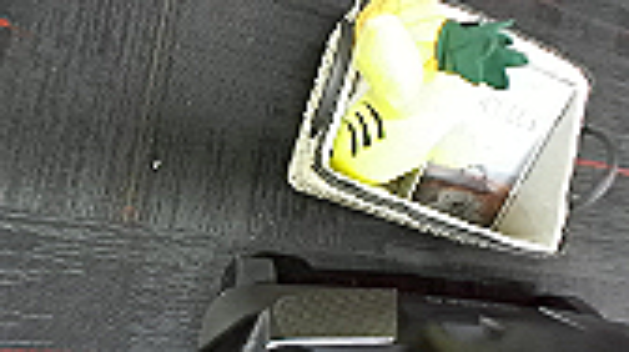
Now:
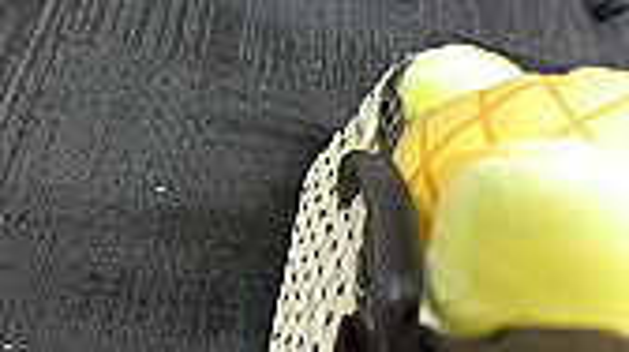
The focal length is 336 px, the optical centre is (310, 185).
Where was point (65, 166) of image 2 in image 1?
[203, 21]
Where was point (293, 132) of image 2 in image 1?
[325, 12]
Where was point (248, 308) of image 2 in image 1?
[294, 107]
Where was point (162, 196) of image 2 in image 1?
[252, 43]
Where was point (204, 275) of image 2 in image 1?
[272, 87]
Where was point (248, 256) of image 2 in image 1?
[295, 81]
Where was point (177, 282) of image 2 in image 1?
[260, 88]
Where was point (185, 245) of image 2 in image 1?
[263, 70]
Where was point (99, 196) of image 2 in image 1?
[221, 39]
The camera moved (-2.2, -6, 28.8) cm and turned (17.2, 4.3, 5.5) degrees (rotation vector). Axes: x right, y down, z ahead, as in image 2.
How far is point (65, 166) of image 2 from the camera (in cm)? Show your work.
In image 1: (203, 21)
Lens distortion: small
Without the rotation = (203, 21) rotated by (-17.2, -4.3, -5.5) degrees = (175, 141)
Parallax in x = 175 - 65 = 110 px
Pixels from centre = 175 - 310 = -135 px
Depth = (focal length * move right - pixels from centre * move ahead) / parallax = (336 * (-2.2) - (-135) * 28.8) / 110 = (-739.2 - (-3888)) / 110 = 3148.8 / 110 = 28.6 cm
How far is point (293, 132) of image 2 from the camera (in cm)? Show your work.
In image 1: (325, 12)
Lens distortion: small
Without the rotation = (325, 12) rotated by (-17.2, -4.3, -5.5) degrees = (289, 126)
Parallax in y = 126 - 132 = -6 px, too small to triangulate
Estimated depth: about 35.8 cm
